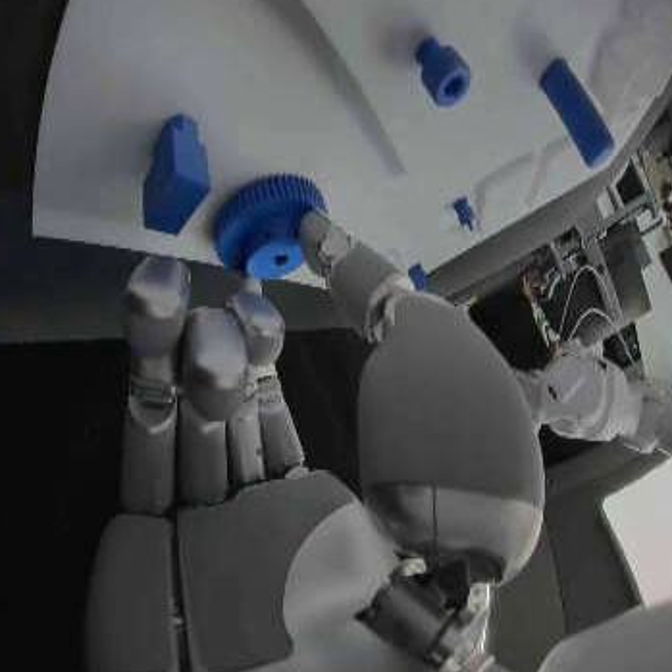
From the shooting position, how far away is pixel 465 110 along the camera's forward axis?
0.09m

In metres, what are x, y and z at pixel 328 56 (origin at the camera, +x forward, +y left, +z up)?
(0.063, 0.001, 0.070)

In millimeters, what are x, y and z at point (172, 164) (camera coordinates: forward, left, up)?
(53, 42, 36)

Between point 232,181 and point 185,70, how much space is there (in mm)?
46

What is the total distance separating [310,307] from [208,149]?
0.796 ft

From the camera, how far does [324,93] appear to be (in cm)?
7.5

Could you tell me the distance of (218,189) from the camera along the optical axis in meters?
0.09

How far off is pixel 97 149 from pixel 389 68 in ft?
0.31

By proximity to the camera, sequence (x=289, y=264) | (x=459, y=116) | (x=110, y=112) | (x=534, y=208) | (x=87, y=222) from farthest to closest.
1. (x=534, y=208)
2. (x=289, y=264)
3. (x=459, y=116)
4. (x=87, y=222)
5. (x=110, y=112)

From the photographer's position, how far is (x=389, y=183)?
13.8 cm

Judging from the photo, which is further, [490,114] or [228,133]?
[490,114]

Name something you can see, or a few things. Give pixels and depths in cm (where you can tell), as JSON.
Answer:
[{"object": "blue peg", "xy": [576, 110]}, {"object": "small blue block", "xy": [176, 174], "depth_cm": 5.2}, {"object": "blue nut", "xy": [445, 72], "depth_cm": 5.2}]

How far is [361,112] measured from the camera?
0.09 metres

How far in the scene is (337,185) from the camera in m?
0.12

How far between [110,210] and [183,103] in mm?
50

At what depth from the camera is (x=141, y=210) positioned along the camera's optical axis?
0.08m

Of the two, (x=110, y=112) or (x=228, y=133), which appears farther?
(x=228, y=133)

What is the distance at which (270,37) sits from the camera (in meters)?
0.05
